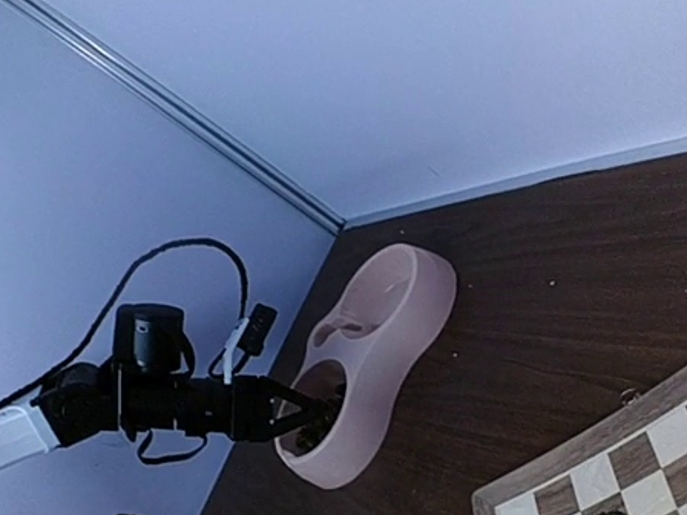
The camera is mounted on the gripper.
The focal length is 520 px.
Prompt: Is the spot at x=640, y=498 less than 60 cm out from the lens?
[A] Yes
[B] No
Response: A

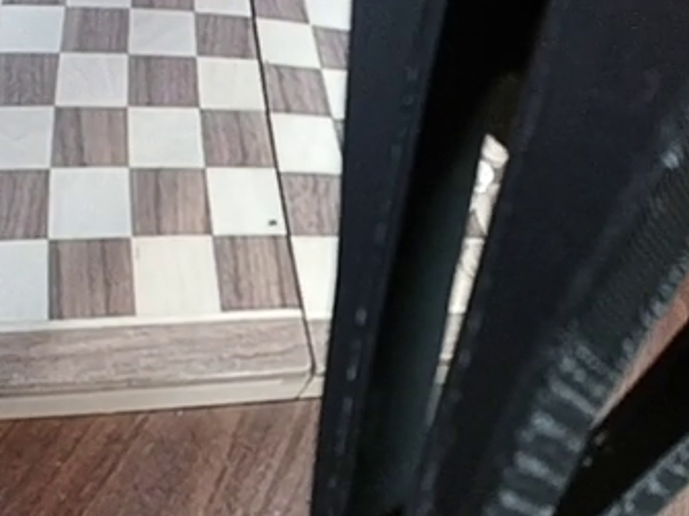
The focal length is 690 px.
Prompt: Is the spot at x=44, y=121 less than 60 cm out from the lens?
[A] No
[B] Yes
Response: B

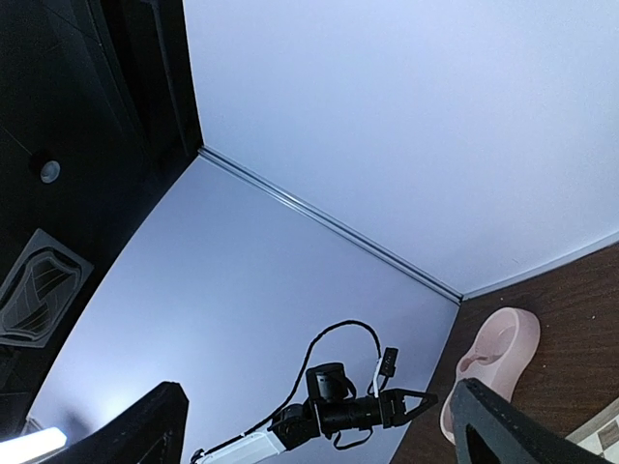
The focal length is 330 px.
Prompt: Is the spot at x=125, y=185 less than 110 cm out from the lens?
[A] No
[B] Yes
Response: A

